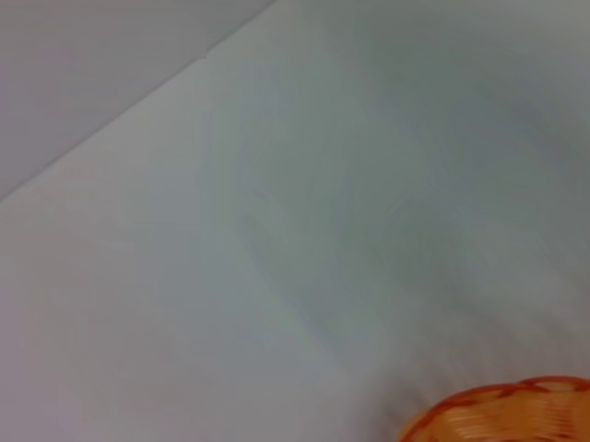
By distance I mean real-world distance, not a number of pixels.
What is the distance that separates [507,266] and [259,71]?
0.179 m

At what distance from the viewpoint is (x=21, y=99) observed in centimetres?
28.4

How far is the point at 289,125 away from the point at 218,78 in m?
0.052

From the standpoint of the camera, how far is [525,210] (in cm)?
30.6

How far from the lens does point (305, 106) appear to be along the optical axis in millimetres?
329

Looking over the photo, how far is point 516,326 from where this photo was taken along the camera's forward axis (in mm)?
286

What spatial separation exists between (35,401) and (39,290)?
5.6 centimetres

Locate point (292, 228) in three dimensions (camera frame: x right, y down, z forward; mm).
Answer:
(2, 3, 305)

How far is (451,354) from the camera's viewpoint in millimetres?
283

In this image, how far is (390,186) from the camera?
312 mm

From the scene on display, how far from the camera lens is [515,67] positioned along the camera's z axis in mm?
335

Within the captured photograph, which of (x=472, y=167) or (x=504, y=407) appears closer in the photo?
(x=504, y=407)

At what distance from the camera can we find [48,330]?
29.0cm

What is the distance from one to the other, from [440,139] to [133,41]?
175 millimetres

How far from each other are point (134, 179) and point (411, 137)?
15.9cm

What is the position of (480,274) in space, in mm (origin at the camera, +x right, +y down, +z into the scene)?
(100, 27, 295)

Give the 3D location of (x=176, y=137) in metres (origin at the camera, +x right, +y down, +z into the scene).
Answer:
(-0.065, -0.050, 0.324)

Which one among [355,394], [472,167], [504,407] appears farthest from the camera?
[472,167]

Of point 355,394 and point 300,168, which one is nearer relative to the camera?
point 355,394

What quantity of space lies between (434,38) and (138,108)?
18.2 centimetres

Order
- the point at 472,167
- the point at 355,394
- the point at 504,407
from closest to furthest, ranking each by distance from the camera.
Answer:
1. the point at 504,407
2. the point at 355,394
3. the point at 472,167

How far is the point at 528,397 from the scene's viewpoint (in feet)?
0.772
